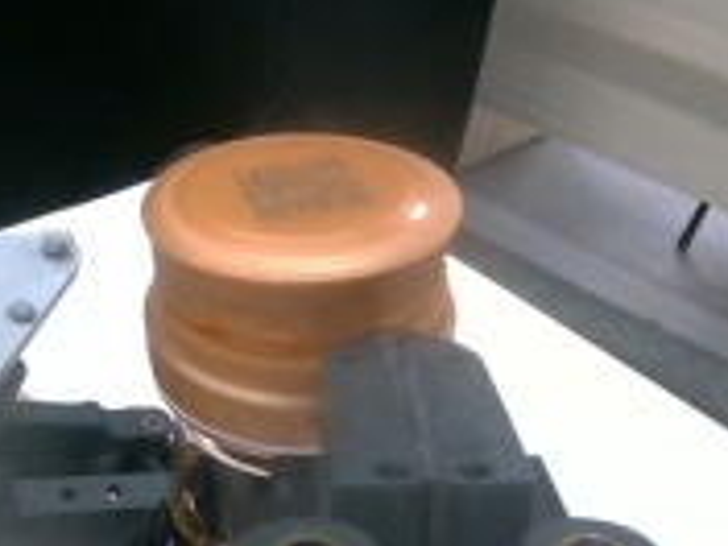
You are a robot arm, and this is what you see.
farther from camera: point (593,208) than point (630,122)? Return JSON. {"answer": true}
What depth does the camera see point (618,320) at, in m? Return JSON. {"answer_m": 1.70}
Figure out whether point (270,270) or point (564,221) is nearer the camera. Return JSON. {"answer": "point (270,270)"}
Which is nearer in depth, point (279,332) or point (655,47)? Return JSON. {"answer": "point (279,332)"}
